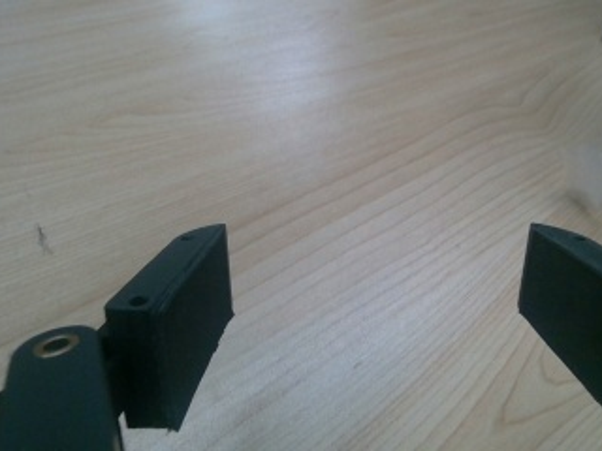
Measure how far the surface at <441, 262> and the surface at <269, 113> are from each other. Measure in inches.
My estimate is 5.3 inches.

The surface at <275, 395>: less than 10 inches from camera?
yes

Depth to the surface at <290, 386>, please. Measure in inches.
Somewhere near 6.2 inches.

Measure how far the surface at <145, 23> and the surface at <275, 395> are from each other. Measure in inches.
It comes to 10.7 inches.

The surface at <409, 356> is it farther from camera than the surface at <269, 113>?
no

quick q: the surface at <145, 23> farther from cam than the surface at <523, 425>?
yes

